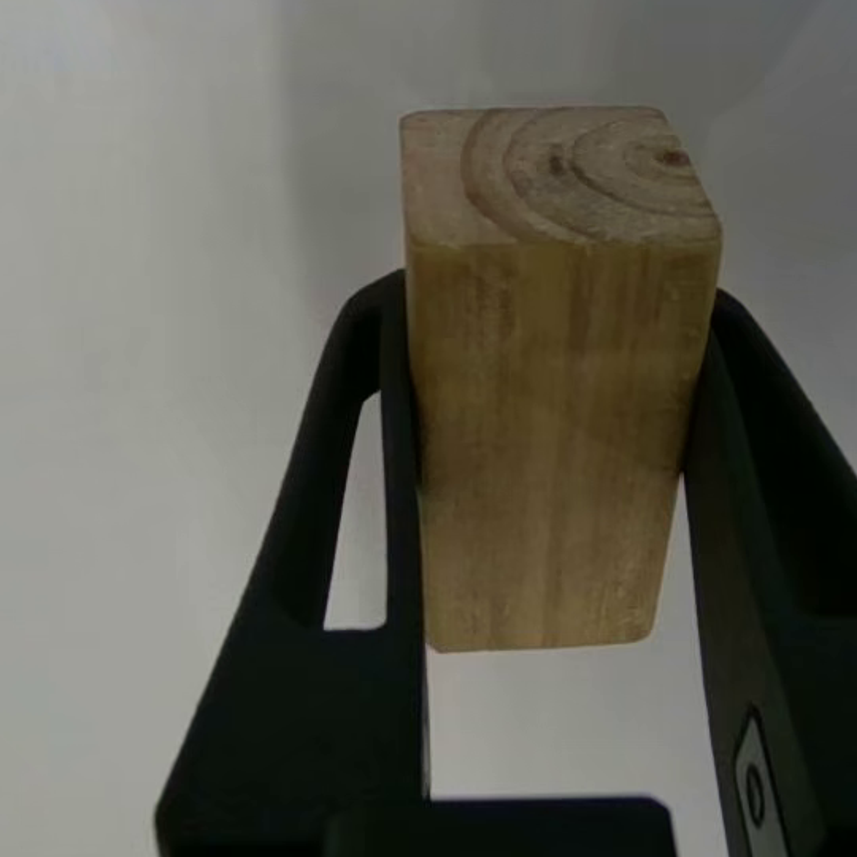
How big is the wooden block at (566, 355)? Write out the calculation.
True span ≈ 6.3 cm
Edge pixels: (557, 108), (578, 642)
Span in pixels = √((578 − 557)² + (642 − 108)²) = 534 px
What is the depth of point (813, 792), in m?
0.064
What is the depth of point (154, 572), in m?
0.185
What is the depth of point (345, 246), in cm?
14.8
